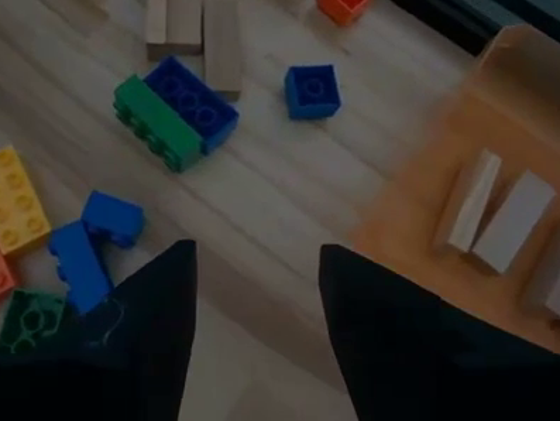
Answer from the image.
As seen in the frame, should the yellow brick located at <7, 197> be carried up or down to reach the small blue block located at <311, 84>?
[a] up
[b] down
[a] up
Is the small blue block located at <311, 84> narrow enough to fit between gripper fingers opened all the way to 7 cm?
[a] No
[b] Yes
[b] Yes
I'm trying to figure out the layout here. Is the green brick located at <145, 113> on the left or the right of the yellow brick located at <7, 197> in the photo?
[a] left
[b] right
[b] right
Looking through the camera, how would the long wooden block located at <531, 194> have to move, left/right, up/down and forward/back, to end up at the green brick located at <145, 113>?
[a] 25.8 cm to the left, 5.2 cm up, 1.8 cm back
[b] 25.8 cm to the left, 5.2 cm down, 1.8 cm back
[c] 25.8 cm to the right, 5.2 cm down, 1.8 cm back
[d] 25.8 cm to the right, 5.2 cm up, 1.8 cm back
[a] 25.8 cm to the left, 5.2 cm up, 1.8 cm back
